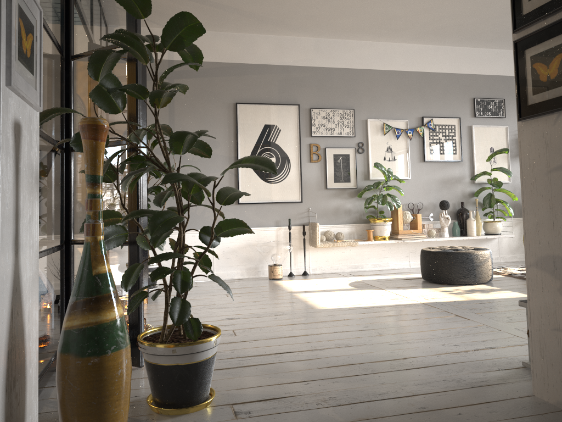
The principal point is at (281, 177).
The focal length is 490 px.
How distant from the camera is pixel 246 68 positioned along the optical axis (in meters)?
6.01

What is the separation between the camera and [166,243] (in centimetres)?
564

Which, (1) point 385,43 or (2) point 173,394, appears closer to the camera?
(2) point 173,394

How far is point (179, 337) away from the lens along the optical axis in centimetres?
212

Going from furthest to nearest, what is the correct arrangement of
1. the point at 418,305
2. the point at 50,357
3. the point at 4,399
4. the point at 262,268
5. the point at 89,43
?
the point at 262,268 > the point at 418,305 > the point at 89,43 > the point at 50,357 > the point at 4,399

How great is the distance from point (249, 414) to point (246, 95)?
14.8 feet

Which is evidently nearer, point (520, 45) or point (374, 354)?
point (520, 45)

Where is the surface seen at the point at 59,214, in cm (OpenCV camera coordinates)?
(-127, 21, 278)

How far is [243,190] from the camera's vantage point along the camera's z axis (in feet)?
19.3

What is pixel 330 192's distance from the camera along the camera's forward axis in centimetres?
617

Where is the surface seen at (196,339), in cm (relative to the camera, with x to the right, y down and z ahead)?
(-35, 67, 200)

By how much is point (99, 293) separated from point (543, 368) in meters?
1.79

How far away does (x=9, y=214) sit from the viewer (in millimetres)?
1326

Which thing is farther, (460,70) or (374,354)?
(460,70)

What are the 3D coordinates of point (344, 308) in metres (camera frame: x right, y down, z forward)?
(0.52, 1.06, 3.94)

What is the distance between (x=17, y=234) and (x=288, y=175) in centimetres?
471

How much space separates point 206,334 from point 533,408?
139 cm

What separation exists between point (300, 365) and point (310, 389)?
13.8 inches

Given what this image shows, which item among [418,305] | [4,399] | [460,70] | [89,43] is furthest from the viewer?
[460,70]

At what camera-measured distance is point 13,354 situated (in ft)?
4.45

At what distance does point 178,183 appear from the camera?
7.28 feet

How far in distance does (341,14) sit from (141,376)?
4413 mm

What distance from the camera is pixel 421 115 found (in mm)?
6562
